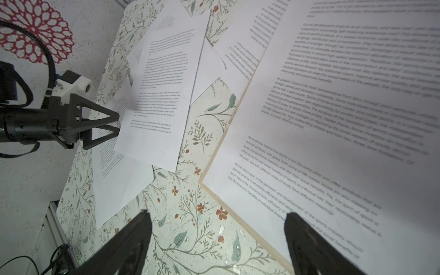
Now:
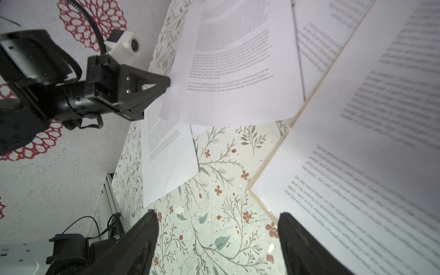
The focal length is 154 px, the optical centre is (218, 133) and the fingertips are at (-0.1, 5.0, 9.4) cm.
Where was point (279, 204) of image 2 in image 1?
[224, 189]
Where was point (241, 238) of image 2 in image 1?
[197, 229]
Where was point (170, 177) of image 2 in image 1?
[127, 189]
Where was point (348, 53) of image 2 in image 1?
[262, 64]
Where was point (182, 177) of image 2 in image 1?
[140, 185]
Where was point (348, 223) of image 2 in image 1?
[271, 192]
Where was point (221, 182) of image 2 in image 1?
[177, 183]
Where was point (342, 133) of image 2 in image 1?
[263, 124]
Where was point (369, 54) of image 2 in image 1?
[275, 66]
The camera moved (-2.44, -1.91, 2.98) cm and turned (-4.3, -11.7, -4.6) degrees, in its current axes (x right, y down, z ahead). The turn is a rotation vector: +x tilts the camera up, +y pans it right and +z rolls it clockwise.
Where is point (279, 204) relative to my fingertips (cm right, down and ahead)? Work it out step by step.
Match in image 1: (224, 189)
Lens distortion: small
Corrected for the turn = (224, 189) rotated by (4.3, 11.7, 4.6) degrees = (251, 179)
Shift in x = 251 − 279 = -28 px
Pixels from centre = 251 − 218 = 33 px
Depth = (focal length × move right − pixels from centre × move ahead) ÷ shift = (154 × (-2.44) − 33 × 2.98) ÷ (-28) = (-375.76 − 98.34) ÷ (-28) = -474.1 ÷ (-28) = 16.9 cm
Right of the camera ≈ 6.7 cm
Down from the camera ≈ 7.3 cm
Offset = (right, down, depth) − fingertips = (6.7, 7.3, 16.9) − (-0.1, 5.0, 9.4) = (6.8, 2.3, 7.5) cm
Would the fingertips close on that exact spot? no
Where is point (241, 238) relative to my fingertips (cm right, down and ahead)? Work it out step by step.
Match in image 1: (197, 229)
Lens distortion: small
Corrected for the turn = (197, 229) rotated by (4.3, 11.7, 4.6) degrees = (222, 212)
Shift in y = 212 − 238 = -26 px
Pixels from centre = 212 − 133 = 79 px
Depth = (focal length × move down − pixels from centre × move ahead) ÷ shift = (154 × (-1.91) − 79 × 2.98) ÷ (-26) = (-294.14 − 235.42) ÷ (-26) = -529.56 ÷ (-26) = 20.4 cm
Right of the camera ≈ 3.1 cm
Down from the camera ≈ 13.0 cm
Offset = (right, down, depth) − fingertips = (3.1, 13.0, 20.4) − (-0.1, 5.0, 9.4) = (3.2, 8.0, 11.0) cm
Would the fingertips close on that exact spot? no
